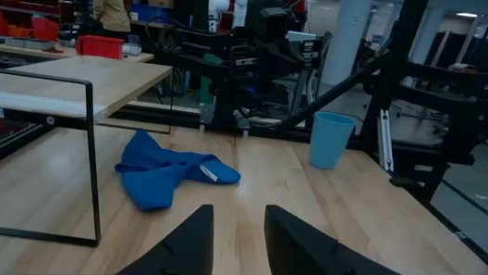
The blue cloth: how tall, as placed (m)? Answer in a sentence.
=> It's 0.032 metres tall.
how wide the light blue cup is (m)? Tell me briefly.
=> 0.069 metres wide.
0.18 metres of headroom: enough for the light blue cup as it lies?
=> Yes
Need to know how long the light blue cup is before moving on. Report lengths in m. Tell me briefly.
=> close to 0.119 metres
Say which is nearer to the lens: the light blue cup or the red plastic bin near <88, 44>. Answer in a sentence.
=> I'd say the light blue cup.
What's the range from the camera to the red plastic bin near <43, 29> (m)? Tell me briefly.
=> 2.408 metres, roughly.
